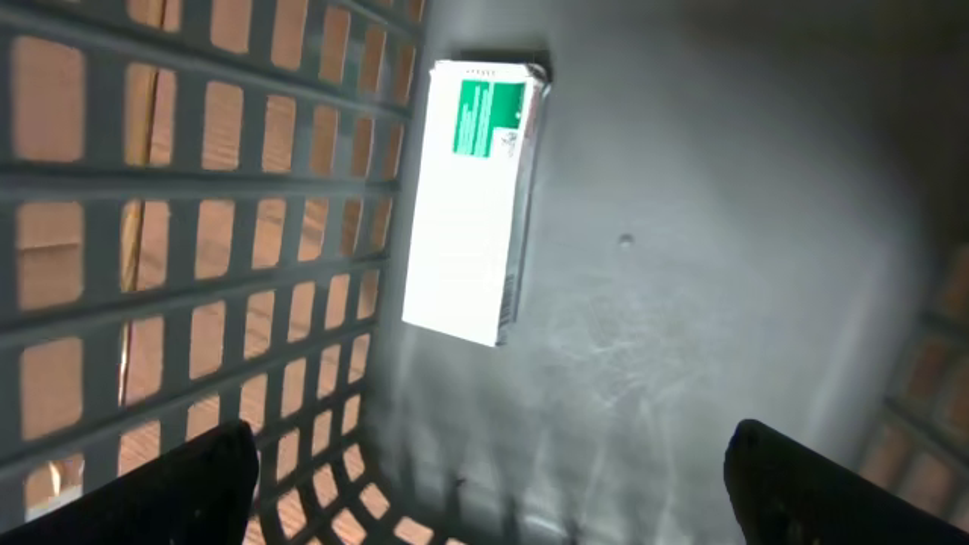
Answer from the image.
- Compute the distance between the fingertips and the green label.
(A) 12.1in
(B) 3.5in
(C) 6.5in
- (C) 6.5in
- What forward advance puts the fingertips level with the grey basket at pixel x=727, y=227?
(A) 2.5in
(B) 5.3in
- (B) 5.3in
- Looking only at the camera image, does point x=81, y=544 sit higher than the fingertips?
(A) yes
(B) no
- (B) no
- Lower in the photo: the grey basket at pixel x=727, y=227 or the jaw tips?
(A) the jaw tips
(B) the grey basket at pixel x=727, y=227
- (A) the jaw tips
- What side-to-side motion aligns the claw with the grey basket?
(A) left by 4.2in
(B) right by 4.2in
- (B) right by 4.2in
